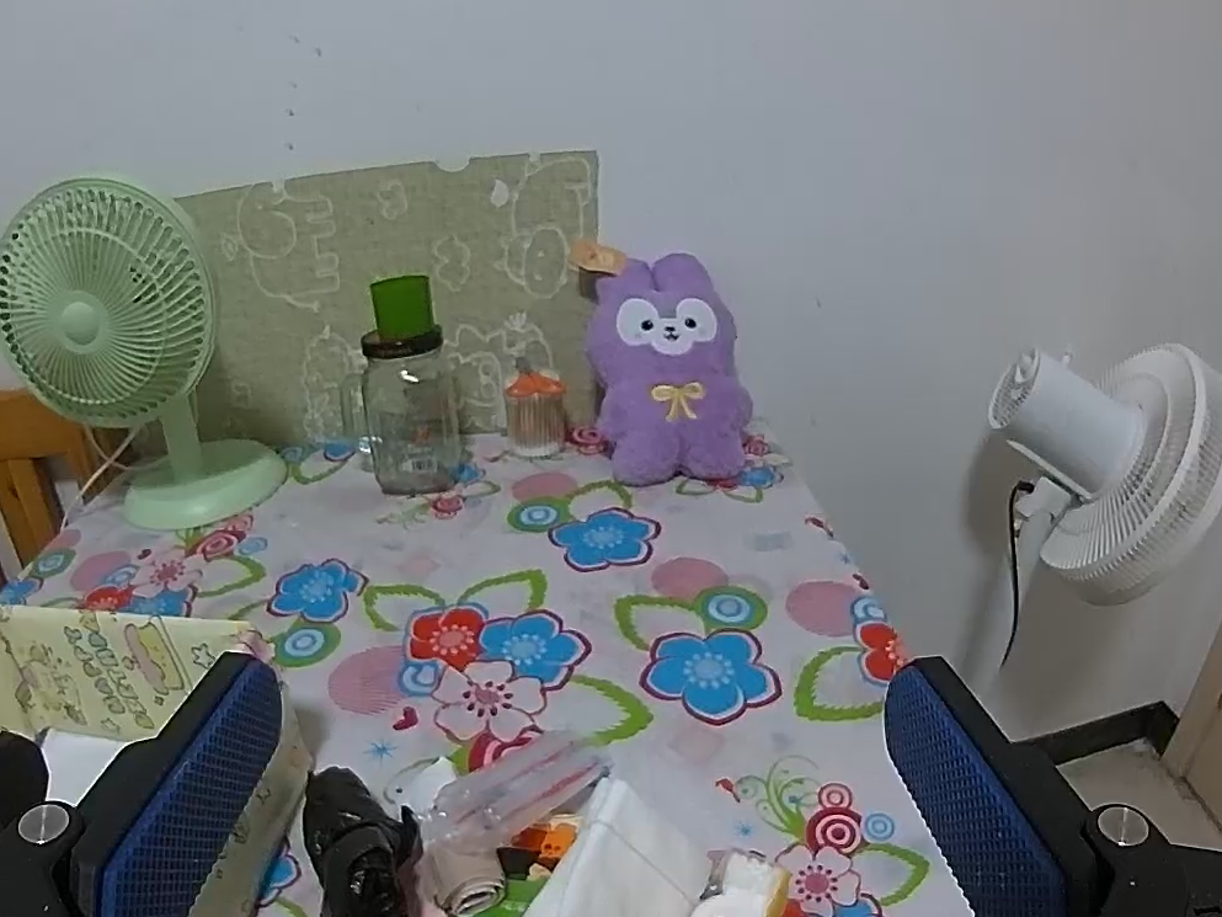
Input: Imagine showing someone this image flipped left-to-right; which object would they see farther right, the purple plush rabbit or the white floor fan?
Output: the purple plush rabbit
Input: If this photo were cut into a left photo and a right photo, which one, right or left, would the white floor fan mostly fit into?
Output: right
